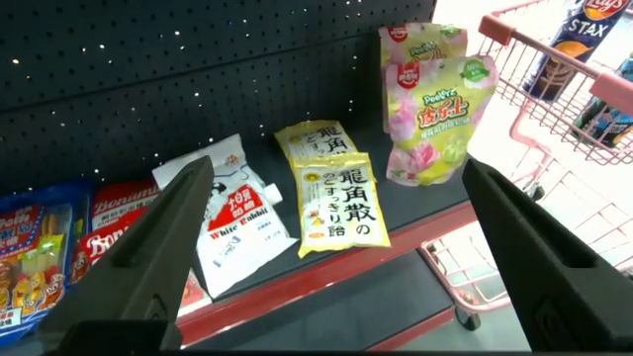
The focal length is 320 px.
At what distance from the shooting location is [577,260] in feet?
0.274

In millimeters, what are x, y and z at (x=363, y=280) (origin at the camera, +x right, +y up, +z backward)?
(125, -251, -849)

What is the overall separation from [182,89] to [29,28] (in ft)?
0.608

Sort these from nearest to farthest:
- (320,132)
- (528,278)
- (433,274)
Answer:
(528,278) < (320,132) < (433,274)

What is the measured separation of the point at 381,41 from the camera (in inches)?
21.68

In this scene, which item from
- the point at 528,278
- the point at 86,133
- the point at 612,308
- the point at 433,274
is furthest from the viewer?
the point at 433,274

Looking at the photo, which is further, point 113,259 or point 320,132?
point 320,132

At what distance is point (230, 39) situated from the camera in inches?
19.40

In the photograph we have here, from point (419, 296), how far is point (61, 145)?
2.665 feet

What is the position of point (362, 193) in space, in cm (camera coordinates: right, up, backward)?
(7.3, -1.4, -50.9)

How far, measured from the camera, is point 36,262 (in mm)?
420

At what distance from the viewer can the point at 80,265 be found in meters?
0.437

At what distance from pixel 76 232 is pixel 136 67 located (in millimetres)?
256

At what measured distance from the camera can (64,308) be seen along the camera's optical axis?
0.067 m

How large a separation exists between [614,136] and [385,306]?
570mm

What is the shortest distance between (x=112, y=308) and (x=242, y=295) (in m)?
0.387

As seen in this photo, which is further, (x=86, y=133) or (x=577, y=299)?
(x=86, y=133)

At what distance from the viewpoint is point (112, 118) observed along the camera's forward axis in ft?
1.621

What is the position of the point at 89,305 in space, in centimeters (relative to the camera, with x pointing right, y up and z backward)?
(-4.8, -2.5, -6.8)

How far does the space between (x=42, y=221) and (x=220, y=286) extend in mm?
280

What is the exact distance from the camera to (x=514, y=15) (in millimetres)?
595

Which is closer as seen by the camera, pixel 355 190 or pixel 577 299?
pixel 577 299

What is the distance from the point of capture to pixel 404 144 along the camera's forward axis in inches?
19.72
